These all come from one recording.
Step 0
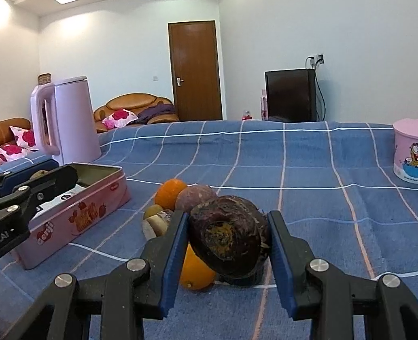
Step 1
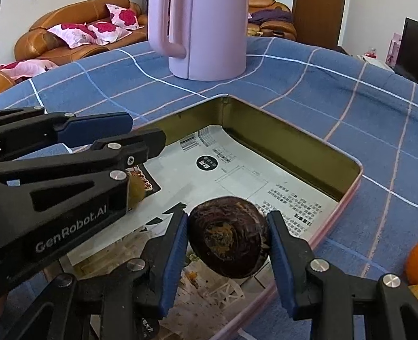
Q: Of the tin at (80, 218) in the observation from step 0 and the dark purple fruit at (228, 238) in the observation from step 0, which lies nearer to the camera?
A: the dark purple fruit
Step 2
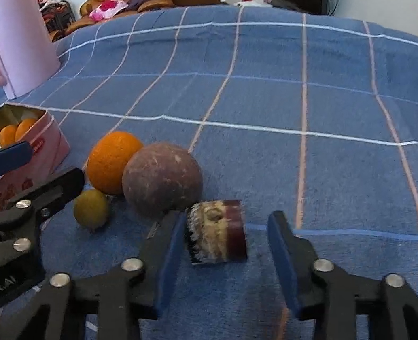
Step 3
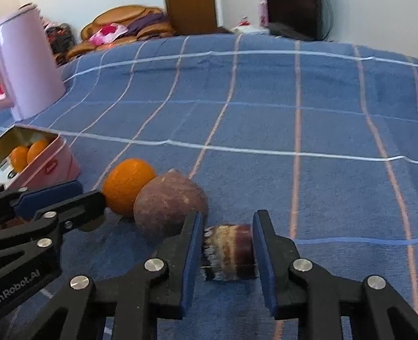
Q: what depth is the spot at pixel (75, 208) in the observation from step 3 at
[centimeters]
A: approximately 13.5 cm
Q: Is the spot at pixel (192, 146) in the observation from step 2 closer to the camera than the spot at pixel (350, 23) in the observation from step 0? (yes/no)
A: yes
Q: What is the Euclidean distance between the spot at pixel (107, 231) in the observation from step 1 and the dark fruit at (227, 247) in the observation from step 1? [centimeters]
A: approximately 10.3 cm
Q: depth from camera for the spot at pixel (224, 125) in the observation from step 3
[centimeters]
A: approximately 26.8 cm
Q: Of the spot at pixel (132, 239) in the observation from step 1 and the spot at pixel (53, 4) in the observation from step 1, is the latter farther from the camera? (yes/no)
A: yes
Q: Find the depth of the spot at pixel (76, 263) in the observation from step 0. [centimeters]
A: approximately 21.7 cm
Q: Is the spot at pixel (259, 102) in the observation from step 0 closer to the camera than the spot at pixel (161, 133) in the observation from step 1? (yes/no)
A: no
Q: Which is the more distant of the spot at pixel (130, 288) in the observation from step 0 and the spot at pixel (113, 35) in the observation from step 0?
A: the spot at pixel (113, 35) in the observation from step 0
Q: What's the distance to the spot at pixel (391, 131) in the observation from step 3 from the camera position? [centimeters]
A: approximately 22.1 cm
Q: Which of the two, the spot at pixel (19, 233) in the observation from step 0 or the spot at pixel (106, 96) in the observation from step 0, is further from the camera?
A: the spot at pixel (106, 96) in the observation from step 0
